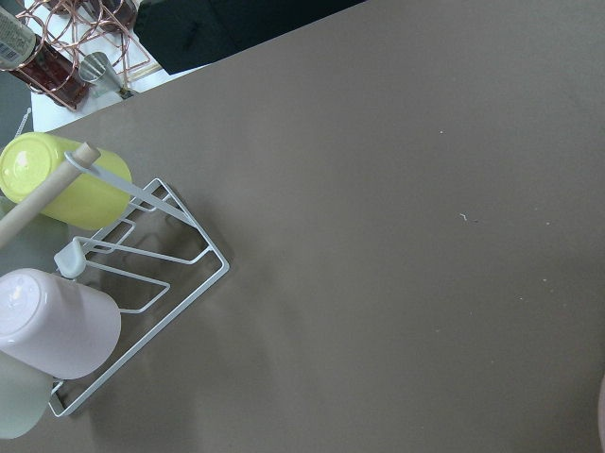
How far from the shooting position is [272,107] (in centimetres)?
47.6

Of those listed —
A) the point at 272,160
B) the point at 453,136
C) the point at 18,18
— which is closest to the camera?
the point at 453,136

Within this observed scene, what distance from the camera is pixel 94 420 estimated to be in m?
0.437

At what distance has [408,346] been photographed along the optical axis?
1.263 feet

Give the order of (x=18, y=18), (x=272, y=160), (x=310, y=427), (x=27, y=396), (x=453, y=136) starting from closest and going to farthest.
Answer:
(x=27, y=396) < (x=310, y=427) < (x=453, y=136) < (x=272, y=160) < (x=18, y=18)

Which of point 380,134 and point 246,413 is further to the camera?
point 380,134

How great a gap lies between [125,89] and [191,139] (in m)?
0.166

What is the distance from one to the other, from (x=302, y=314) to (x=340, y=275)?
52mm

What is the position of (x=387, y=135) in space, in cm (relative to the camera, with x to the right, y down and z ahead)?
(8.3, -9.3, 43.7)

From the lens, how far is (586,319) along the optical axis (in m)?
0.357

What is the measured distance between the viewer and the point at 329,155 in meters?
0.447

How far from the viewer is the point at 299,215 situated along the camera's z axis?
1.440 ft

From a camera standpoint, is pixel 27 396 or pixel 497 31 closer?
pixel 27 396

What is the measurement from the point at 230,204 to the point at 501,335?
284mm

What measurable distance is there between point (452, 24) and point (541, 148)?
6.27 inches

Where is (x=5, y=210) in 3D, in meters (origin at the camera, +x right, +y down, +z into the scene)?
(-0.235, -0.014, 0.346)

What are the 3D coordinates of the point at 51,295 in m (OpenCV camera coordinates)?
(-0.175, 0.047, 0.305)

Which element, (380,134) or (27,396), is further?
(380,134)

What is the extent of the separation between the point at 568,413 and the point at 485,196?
189 millimetres

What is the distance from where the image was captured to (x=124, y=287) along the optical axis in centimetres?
46.4

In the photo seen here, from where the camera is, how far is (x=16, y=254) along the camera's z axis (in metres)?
0.350

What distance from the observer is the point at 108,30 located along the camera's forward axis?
0.662 metres

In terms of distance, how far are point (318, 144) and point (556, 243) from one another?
9.34 inches
